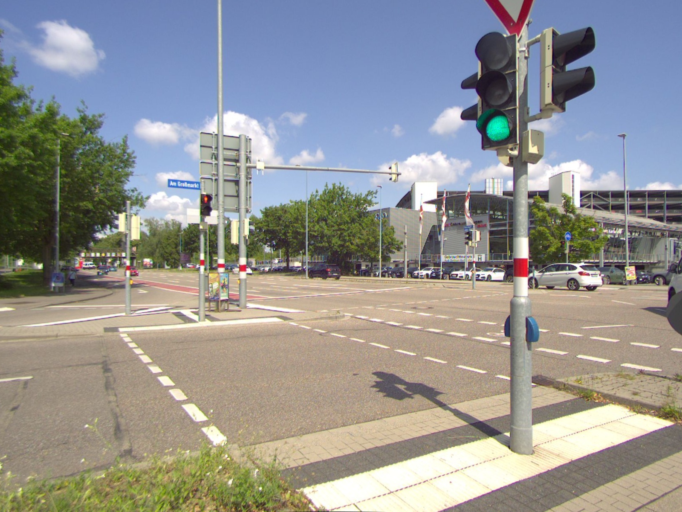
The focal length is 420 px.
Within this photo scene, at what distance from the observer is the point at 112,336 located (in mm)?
8280

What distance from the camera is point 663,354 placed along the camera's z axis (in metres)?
6.96

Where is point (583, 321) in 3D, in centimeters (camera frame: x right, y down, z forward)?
(591, 154, 1029)

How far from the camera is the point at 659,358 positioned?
6717mm

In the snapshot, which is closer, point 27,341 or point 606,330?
point 27,341

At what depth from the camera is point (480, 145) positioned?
3240mm

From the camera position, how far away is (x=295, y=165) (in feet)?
56.4

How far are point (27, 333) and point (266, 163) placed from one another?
10.1 meters

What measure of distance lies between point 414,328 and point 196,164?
407 inches

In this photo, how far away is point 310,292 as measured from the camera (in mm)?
21326

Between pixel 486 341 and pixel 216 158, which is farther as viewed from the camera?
pixel 216 158

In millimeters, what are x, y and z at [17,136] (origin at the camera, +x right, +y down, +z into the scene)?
(-15484, -5489, 19928)

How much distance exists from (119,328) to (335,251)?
171 feet

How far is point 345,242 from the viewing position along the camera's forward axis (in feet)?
184

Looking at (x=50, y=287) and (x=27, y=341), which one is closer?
(x=27, y=341)

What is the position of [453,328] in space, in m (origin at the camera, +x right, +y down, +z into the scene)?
(2.57, 1.59, 9.61)

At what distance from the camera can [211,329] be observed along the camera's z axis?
9146mm

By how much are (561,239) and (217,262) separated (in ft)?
84.1

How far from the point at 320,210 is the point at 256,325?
154ft

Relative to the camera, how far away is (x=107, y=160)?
3025 cm

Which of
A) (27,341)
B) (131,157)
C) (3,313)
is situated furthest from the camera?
(131,157)

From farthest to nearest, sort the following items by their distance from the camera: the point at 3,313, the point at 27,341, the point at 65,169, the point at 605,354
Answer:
1. the point at 65,169
2. the point at 3,313
3. the point at 27,341
4. the point at 605,354

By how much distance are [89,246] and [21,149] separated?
4608 centimetres
